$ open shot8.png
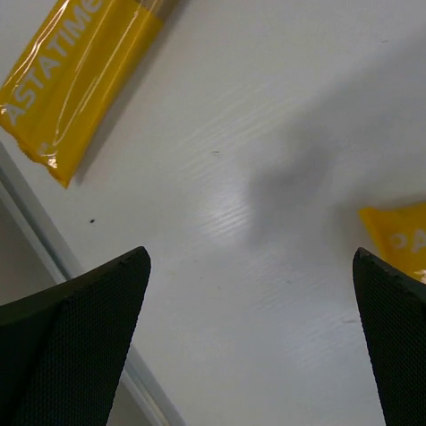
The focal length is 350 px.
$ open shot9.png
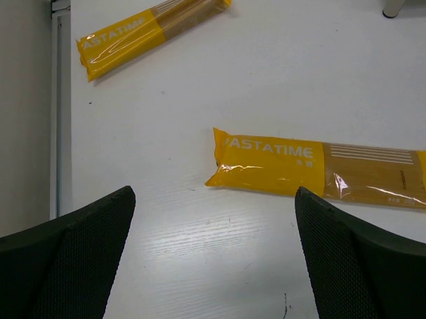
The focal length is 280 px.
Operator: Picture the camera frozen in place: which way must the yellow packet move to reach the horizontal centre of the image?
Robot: Left.
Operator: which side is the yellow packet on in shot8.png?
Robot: Left.
